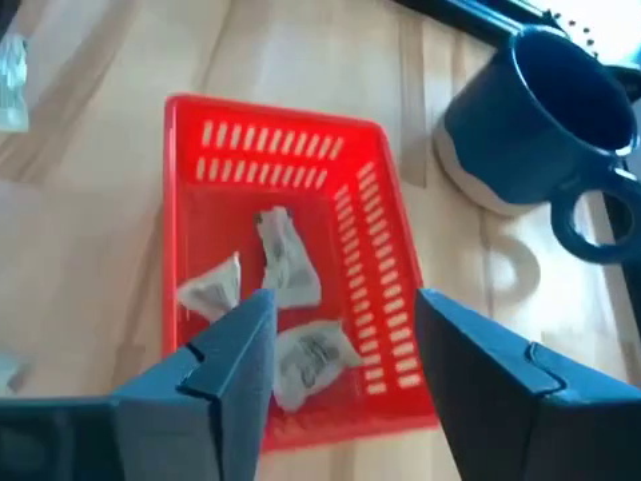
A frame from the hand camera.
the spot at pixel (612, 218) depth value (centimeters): 37.4
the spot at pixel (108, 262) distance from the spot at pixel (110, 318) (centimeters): 2.8
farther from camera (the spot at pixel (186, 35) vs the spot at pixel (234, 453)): spot at pixel (186, 35)
